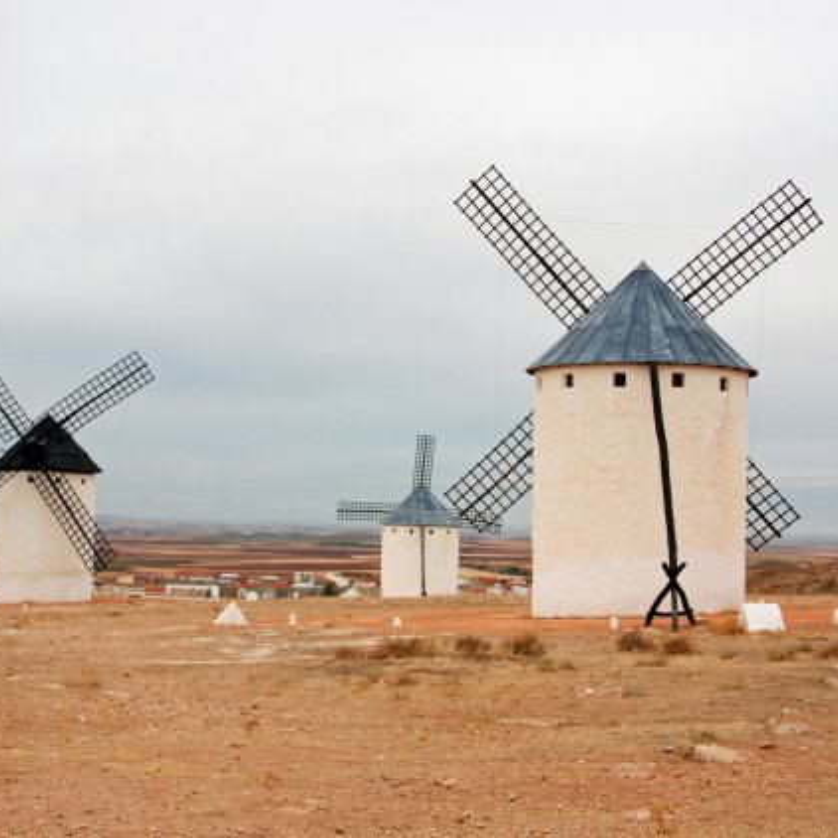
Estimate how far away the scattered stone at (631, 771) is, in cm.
1080.5
